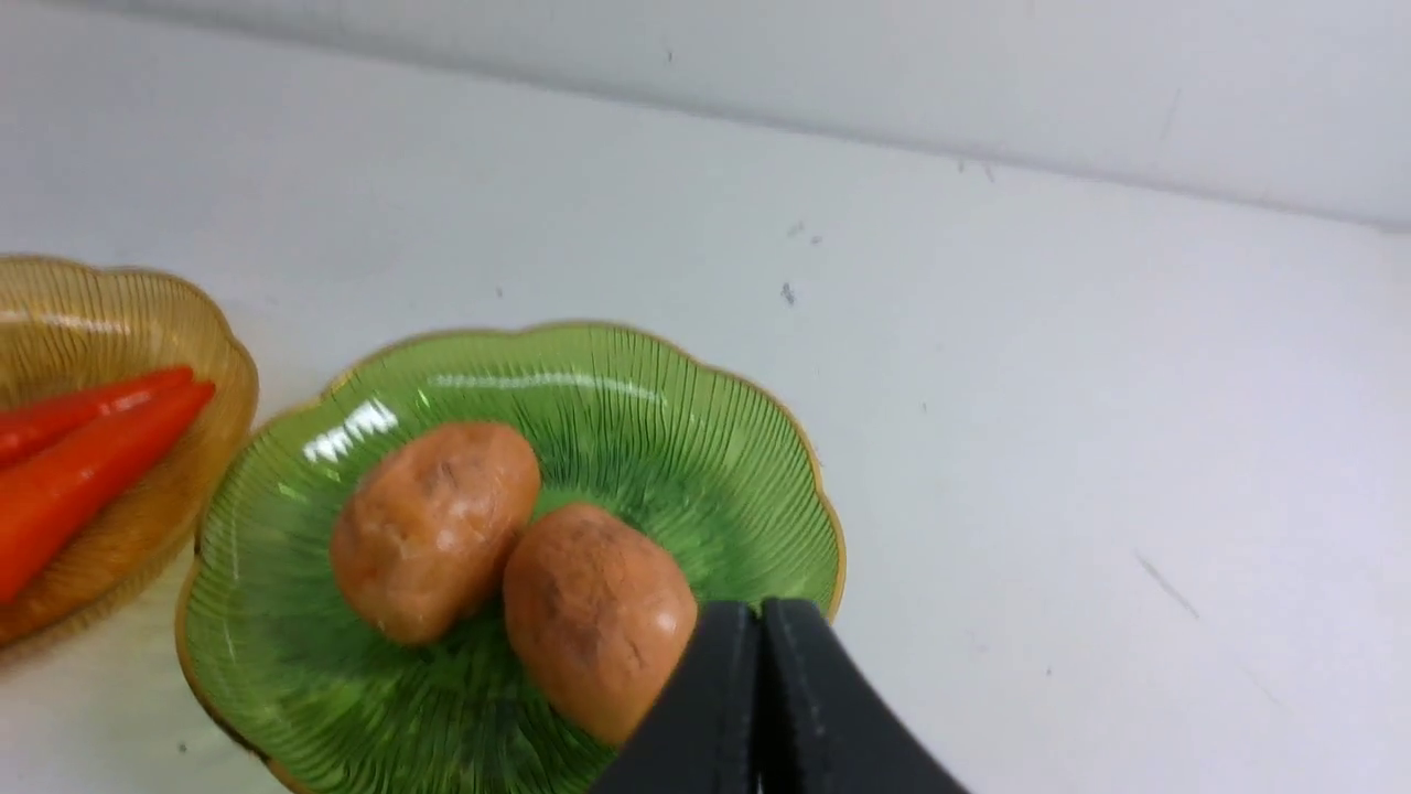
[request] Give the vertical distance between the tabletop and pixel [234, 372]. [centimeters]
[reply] 3.3cm.
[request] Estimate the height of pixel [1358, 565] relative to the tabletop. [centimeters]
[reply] 0.0cm.
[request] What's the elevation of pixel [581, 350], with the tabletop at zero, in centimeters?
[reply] 3.8cm.
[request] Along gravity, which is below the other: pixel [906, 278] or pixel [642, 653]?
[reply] Pixel [906, 278].
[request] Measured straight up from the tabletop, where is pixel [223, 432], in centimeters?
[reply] 2.0cm.
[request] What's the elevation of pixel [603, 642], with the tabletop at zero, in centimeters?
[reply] 6.3cm.
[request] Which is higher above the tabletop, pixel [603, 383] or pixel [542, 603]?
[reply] Pixel [542, 603].
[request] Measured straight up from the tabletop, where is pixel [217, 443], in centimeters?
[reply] 1.9cm.
